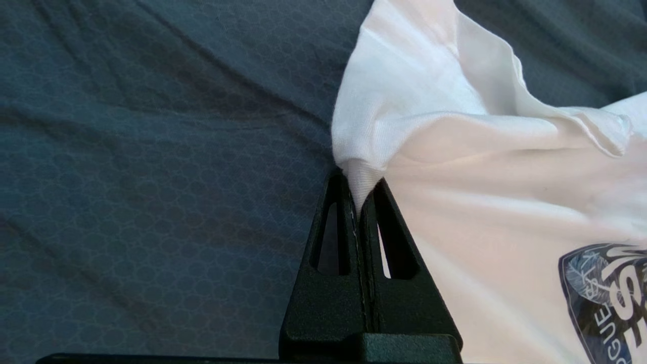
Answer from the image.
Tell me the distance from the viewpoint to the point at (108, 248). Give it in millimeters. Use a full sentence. The camera is separated from the point at (108, 248) by 136 millimeters.
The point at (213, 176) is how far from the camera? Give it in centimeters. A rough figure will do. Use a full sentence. The point at (213, 176) sits 15 centimeters from the camera.
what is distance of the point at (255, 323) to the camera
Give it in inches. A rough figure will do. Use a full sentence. The depth of the point at (255, 323) is 6 inches.
